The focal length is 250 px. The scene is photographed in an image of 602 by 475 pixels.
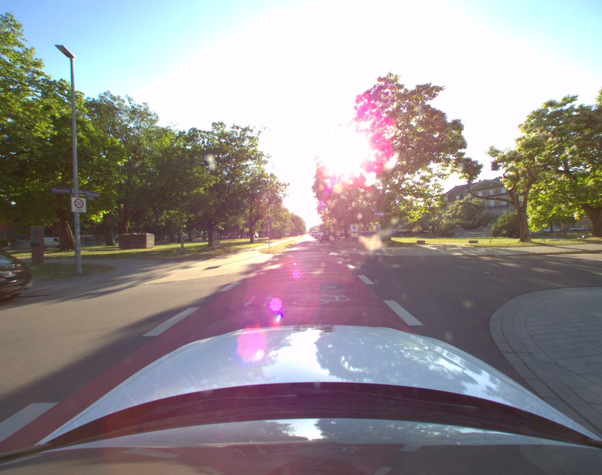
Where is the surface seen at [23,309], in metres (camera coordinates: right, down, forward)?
(-6.38, 1.62, 6.10)

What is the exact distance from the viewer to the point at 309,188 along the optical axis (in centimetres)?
2823

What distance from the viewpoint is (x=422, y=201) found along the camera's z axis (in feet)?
86.7

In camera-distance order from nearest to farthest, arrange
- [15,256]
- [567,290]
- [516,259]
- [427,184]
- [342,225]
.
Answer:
[567,290] → [15,256] → [516,259] → [427,184] → [342,225]

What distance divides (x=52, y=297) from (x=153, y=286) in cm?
243

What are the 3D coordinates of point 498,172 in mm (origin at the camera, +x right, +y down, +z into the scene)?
(15222, -4924, 18715)

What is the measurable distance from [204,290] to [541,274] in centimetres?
1068

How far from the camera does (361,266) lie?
1083cm

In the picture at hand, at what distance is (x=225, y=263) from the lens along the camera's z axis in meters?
13.9

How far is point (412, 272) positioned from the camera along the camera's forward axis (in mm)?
8844

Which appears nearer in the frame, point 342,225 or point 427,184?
point 427,184

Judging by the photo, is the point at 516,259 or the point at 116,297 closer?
the point at 116,297

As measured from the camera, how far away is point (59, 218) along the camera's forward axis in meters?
22.8

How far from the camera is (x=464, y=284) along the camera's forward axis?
6.90 m

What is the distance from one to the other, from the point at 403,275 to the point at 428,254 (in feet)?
27.4

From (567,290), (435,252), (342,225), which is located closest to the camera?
(567,290)

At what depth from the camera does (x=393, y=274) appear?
28.4 feet

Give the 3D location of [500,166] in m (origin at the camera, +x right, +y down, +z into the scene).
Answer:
(15.42, -5.41, 18.70)

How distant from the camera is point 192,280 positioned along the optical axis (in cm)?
944

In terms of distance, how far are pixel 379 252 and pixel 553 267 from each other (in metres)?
9.41

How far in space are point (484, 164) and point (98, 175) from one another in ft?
105

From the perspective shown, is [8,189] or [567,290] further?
[8,189]

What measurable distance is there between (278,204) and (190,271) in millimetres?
24644
